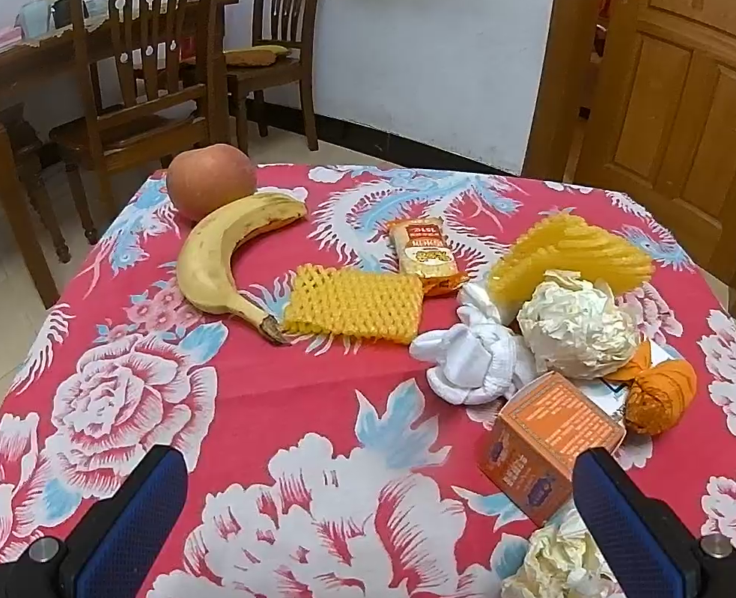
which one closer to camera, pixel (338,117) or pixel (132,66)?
Pixel (132,66).

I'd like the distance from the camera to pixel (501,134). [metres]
Roughly 1.53 metres.

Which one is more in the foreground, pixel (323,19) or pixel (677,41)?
Pixel (677,41).

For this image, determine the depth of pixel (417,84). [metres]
Roughly 1.63 metres.

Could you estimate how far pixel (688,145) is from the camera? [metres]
Roughly 1.31 metres.

